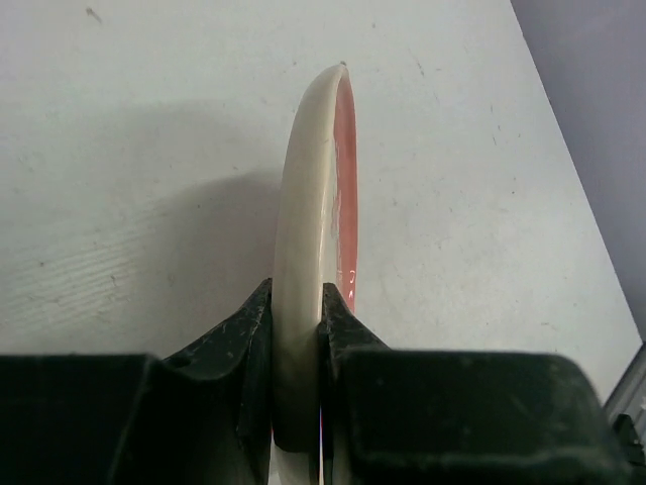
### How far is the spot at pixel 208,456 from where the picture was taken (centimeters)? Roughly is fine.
Around 6 cm.

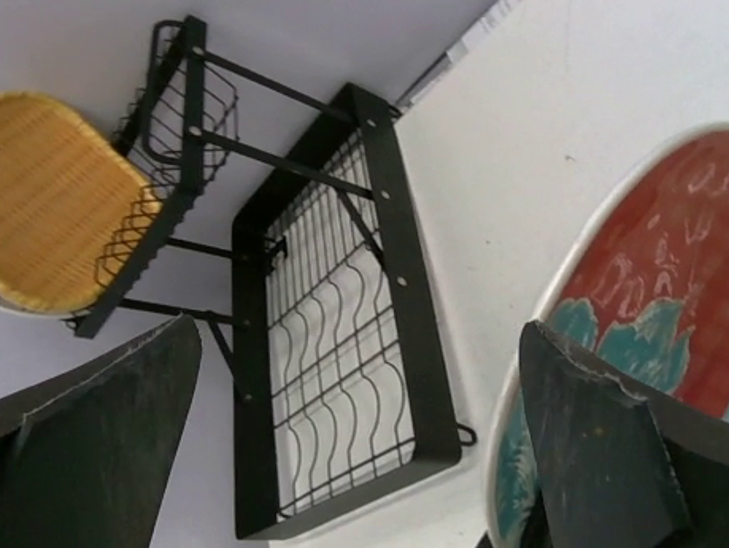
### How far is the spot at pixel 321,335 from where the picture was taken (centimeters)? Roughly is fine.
Around 68 cm.

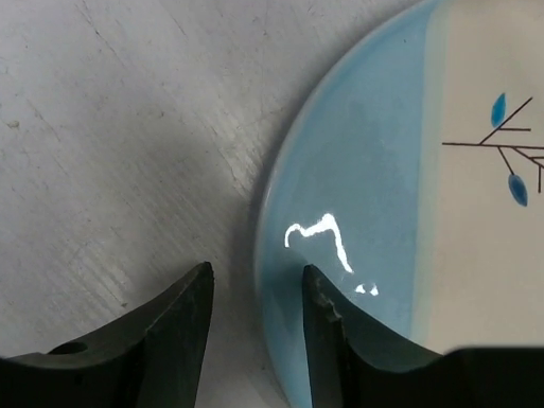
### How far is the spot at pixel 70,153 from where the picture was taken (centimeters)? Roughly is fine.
Around 14 cm.

